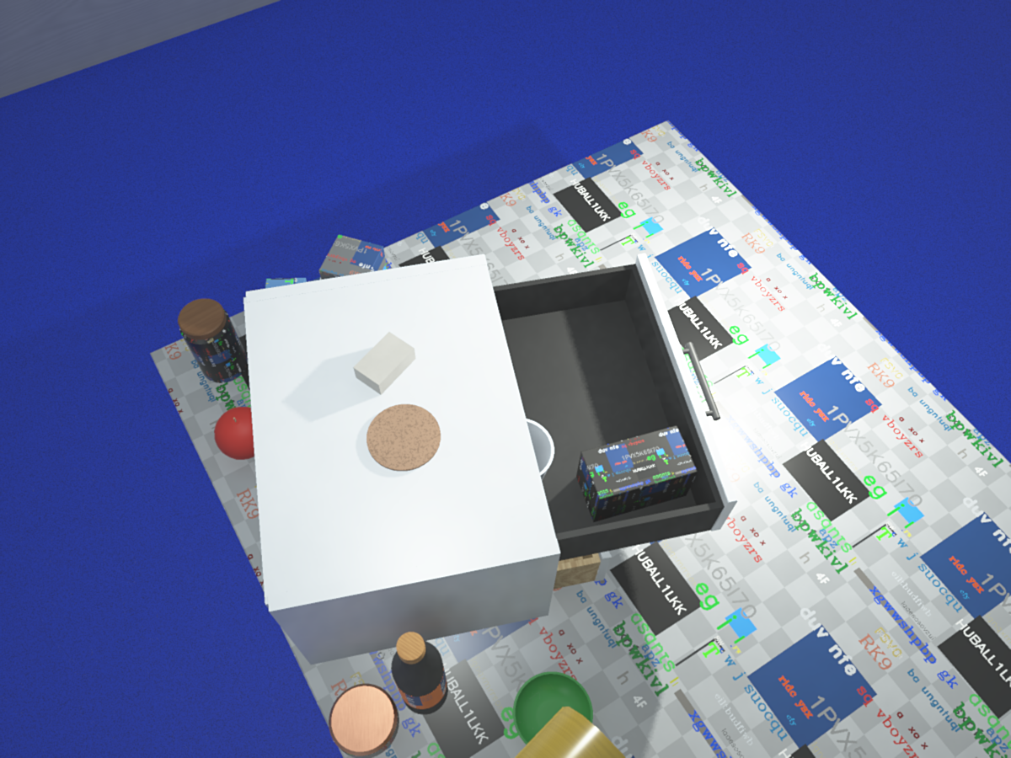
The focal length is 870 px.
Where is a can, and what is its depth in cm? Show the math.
Location: (364, 721)
Edges: (328, 720), (398, 720)
Span in pixels = 398 - 328 = 70 px
Real span: about 8.6 cm
Distance from the camera = focal length * real span / span in pixels = 870 * 8.6 / 70 = 106.9 cm
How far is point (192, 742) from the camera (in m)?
1.897
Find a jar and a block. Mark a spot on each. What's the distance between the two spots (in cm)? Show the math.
Jar: pixel (212, 340), depth: about 125.9 cm
Block: pixel (384, 363), depth: about 106.1 cm
Offset in the image plane: about 28.0 cm
Depth offset = 125.9 - 106.1 = 19.8 cm
Straight-line distance = sqrt(offset in the image plane^2 + depth offset^2) = sqrt(28.0^2 + 19.8^2) = 34.3 cm
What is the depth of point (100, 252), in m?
2.593
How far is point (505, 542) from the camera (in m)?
0.971
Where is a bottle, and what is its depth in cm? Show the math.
Location: (419, 674)
Edges: (394, 679), (443, 667)
Span in pixels = sqrt((443 - 394)^2 + (679 - 667)^2) = 50 px
Real span: about 5.7 cm
Distance from the camera = focal length * real span / span in pixels = 870 * 5.7 / 50 = 99.2 cm
